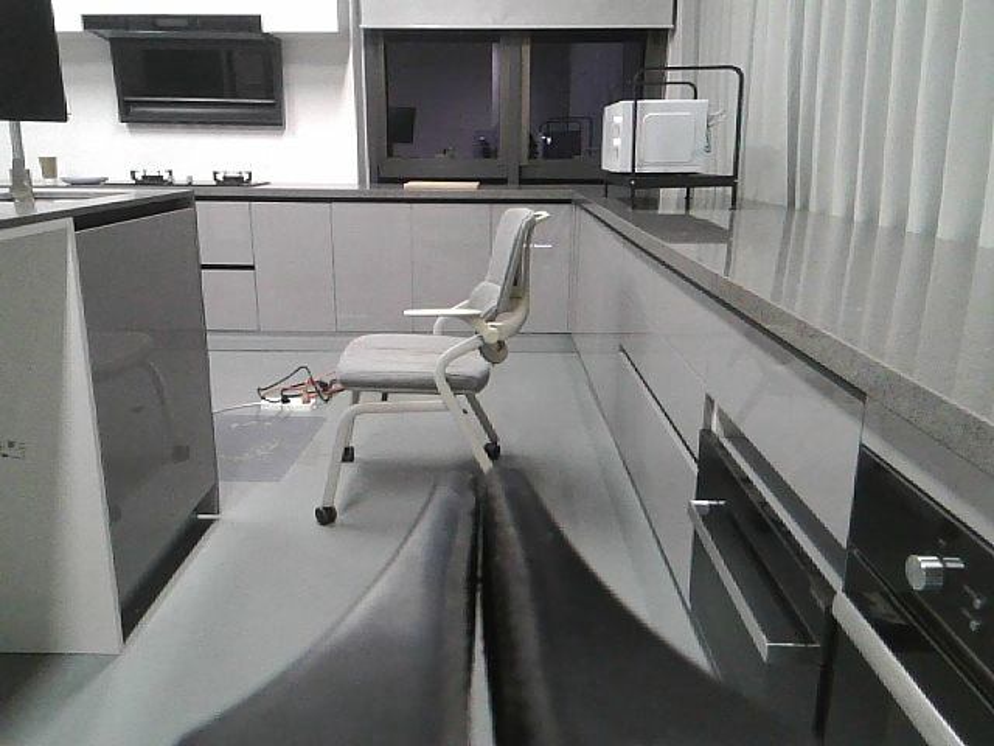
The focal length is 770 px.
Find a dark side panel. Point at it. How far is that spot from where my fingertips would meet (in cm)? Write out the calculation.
Where the fingertips would meet: at (482, 530), depth ≈ 12.0 cm
Dark side panel: at (148, 390), depth ≈ 175.6 cm
Ahead = object depth - fingertip depth = 175.6 - 12.0 = 163.6 cm
Right of the fingertips ≈ -75.7 cm
Down from the fingertips ≈ 8.8 cm
Distance = sqrt(ahead^2 + right^2 + down^2) = sqrt(163.6^2 + (-75.7)^2 + 8.8^2) = 180.5 cm
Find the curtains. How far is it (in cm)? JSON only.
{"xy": [839, 109], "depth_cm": 233.5}
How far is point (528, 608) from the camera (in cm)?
8.0
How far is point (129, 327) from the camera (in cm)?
165.8
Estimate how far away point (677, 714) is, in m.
0.061
